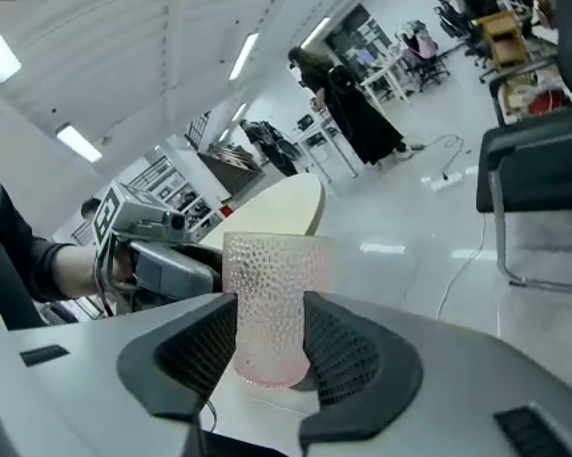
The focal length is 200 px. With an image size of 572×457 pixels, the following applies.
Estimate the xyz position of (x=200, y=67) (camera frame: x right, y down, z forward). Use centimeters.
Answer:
(-156.8, -293.8, 276.6)

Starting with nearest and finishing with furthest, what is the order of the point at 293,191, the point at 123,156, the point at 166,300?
the point at 166,300, the point at 293,191, the point at 123,156

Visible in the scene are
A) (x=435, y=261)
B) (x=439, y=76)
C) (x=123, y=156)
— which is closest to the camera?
(x=435, y=261)

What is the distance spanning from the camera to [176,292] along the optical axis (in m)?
0.140

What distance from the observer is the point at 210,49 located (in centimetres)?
249.0

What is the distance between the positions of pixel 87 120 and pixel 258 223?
316.0cm

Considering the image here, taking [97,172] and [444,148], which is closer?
[444,148]

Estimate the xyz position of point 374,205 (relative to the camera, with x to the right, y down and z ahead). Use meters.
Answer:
(0.783, -0.188, 1.709)

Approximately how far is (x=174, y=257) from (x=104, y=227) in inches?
4.02

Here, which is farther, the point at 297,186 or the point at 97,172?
the point at 97,172

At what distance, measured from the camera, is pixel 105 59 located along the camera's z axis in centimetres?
121.7

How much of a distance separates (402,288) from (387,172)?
4.527ft

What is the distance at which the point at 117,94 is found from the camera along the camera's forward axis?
6.152 ft

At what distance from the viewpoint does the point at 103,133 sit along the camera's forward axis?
2279mm

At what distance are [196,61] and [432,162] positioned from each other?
3.804 meters

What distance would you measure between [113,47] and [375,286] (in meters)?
3.263

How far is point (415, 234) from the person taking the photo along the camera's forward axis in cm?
116.3

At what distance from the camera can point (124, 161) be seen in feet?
11.294

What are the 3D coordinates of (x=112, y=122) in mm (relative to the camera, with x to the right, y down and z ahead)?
(-2798, -1600, 2268)

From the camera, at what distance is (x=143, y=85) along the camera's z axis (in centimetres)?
212.5

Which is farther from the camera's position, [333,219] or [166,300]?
[333,219]

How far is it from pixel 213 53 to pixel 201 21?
0.983 metres

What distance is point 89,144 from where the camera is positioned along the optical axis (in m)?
1.809
